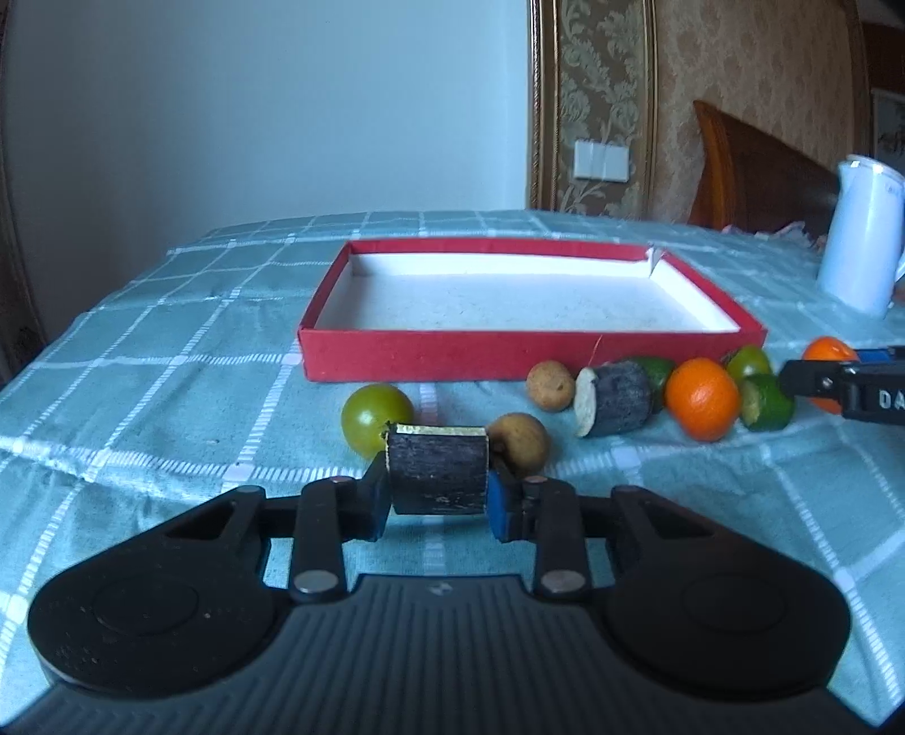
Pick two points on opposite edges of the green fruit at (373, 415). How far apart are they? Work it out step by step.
Physical size ≈ 3.2 cm
Opposite edges: (347, 441), (400, 391)
Size in pixels = √((400 − 347)² + (441 − 391)²) = 73 px
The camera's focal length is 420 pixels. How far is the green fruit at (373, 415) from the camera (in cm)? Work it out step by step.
Distance from the camera = focal length × physical size ÷ size in pixels = 420 × 3.2 ÷ 73 = 18.4 cm
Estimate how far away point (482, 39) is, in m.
0.751
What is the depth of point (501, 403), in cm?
22.5
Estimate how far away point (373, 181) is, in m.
0.849
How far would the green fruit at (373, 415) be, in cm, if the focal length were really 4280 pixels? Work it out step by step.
Distance from the camera = focal length × physical size ÷ size in pixels = 4280 × 3.2 ÷ 73 = 187.6 cm
